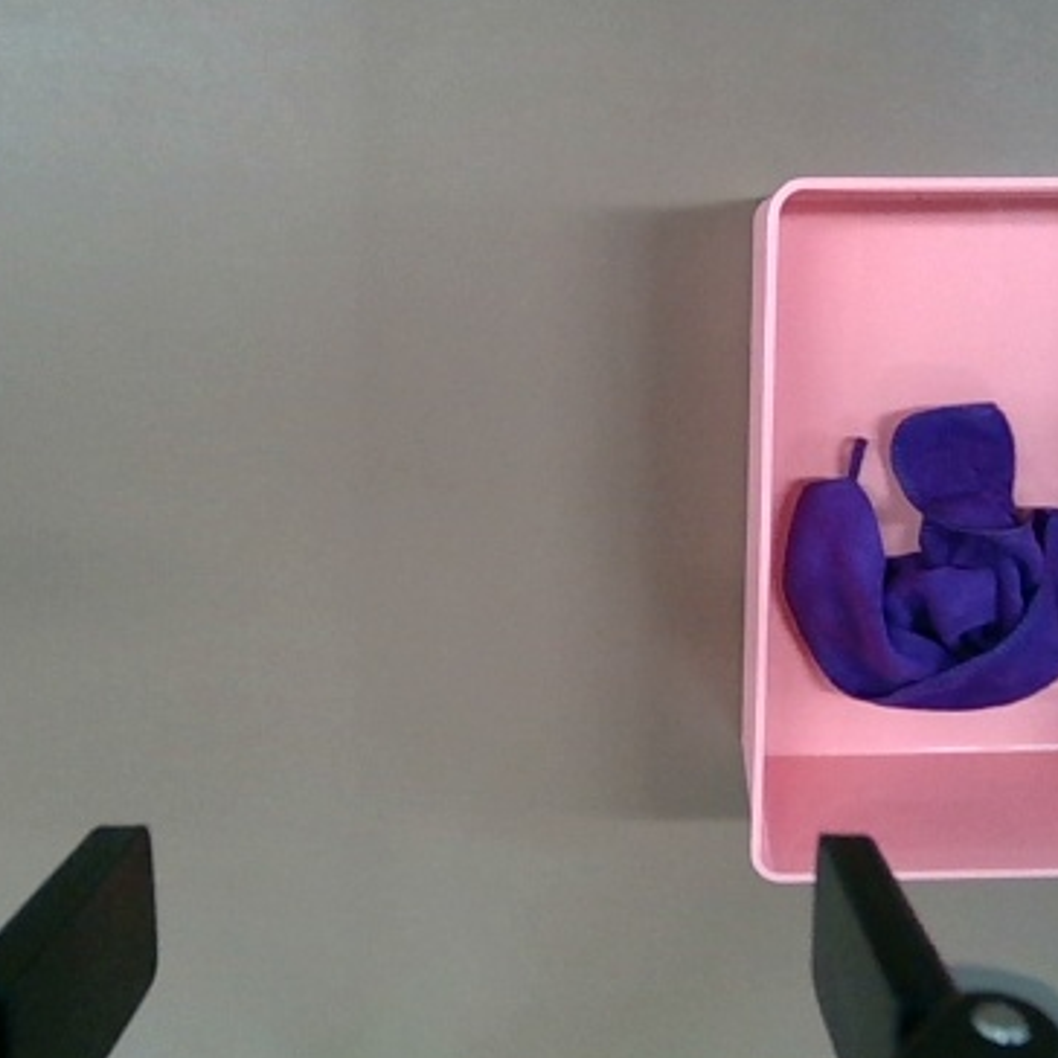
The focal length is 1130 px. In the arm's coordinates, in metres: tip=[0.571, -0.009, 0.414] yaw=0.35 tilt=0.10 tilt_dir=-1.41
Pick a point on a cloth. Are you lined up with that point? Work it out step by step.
Cloth: pixel (949, 594)
Going straight down, the gripper lands at: (556, 391)
Error right in the picture ≈ 0.191 m
Error up in the picture ≈ -0.096 m
Picture right, in the arm's axes = (cos(yaw), sin(yaw)) = (cos(0.35), sin(0.35)) = (0.939, 0.343)
Picture up, in the arm's axes = (-sin(yaw), cos(yaw)) = (-0.343, 0.939)
Move = error right · picture right + error up · picture up = 0.191 · (0.939, 0.343) + (-0.096) · (-0.343, 0.939) = (0.212, -0.025) m
New position = tip + move = (0.571, -0.009) + (0.212, -0.025) = (0.783, -0.034) m
Distance to move = √(0.212² + (-0.025)²) = 0.213 m
Lined up (within 0.02 m)? 0.213 ≥ 0.02, so no
